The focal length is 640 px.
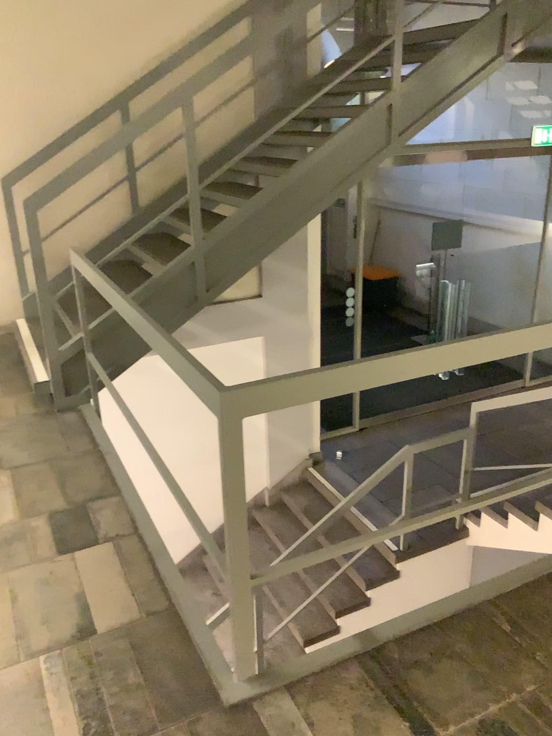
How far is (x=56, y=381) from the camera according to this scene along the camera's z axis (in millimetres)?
3555

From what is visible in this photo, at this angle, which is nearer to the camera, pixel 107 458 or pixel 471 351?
pixel 471 351

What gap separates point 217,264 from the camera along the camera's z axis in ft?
11.9

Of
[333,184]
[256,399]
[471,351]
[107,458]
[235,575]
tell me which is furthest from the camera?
[333,184]

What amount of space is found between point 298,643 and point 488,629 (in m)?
0.59

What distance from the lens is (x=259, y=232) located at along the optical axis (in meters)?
3.69

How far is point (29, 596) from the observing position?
2.13 metres

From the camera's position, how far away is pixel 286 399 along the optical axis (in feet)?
5.08

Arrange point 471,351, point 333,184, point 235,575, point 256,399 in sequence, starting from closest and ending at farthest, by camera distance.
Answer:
1. point 256,399
2. point 235,575
3. point 471,351
4. point 333,184

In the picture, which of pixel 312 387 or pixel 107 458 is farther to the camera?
pixel 107 458

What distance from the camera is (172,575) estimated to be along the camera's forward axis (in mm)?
2189

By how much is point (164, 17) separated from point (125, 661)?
426 cm

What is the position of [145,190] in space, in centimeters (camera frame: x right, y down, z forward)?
(-101, -139, 493)

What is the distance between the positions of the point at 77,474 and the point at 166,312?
109 cm

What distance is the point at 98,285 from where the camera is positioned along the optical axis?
252 cm

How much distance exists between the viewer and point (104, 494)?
8.95ft

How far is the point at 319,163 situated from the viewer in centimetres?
374

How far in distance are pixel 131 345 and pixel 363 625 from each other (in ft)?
7.13

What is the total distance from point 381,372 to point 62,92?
375 cm

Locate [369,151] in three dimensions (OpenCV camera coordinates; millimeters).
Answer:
(571, -1319, 3842)

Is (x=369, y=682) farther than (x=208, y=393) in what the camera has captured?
Yes

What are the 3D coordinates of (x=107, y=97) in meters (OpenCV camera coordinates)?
(-1.20, -1.92, 4.48)

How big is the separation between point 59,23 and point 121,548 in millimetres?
3648
